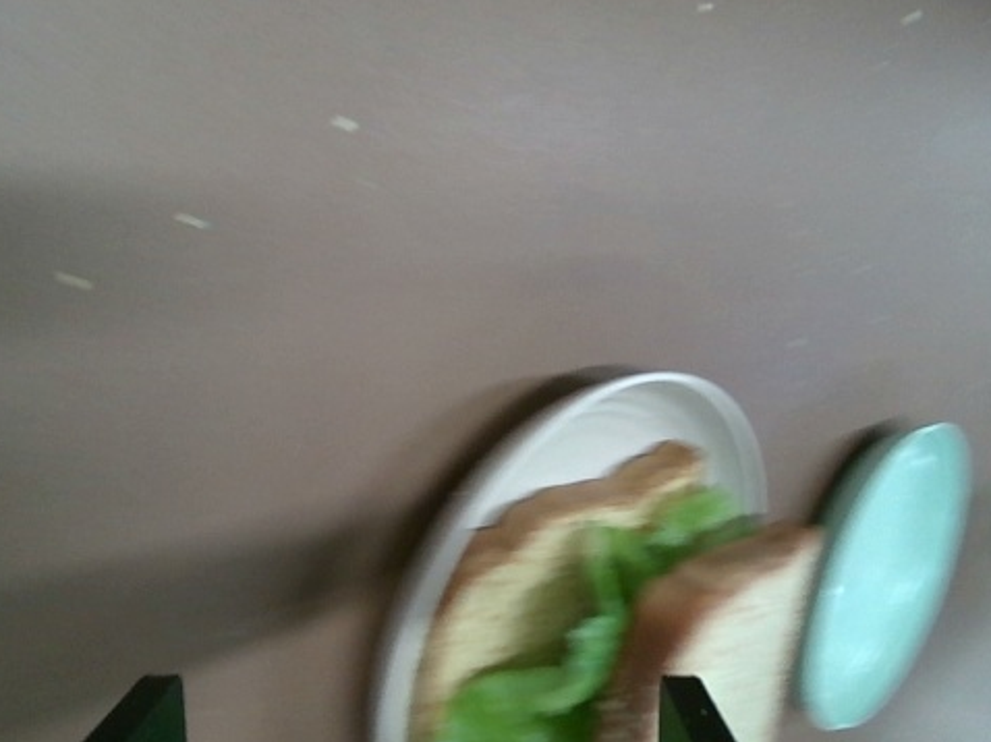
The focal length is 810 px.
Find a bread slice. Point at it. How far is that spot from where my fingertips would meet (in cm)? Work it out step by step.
Where the fingertips would meet: at (424, 691), depth ~ 16.4 cm
Bread slice: at (517, 591), depth ~ 26.1 cm
Forward = object depth - fingertip depth = 26.1 - 16.4 = 9.7 cm
Right of the fingertips ~ 2.4 cm
Down from the fingertips ~ 0.4 cm
Straight-line distance = sqrt(forward**2 + right**2 + down**2) = sqrt(9.7**2 + 2.4**2 + 0.4**2) = 10.0 cm
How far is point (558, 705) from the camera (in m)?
0.268
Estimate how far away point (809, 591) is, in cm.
46.5
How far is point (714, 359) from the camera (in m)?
0.357
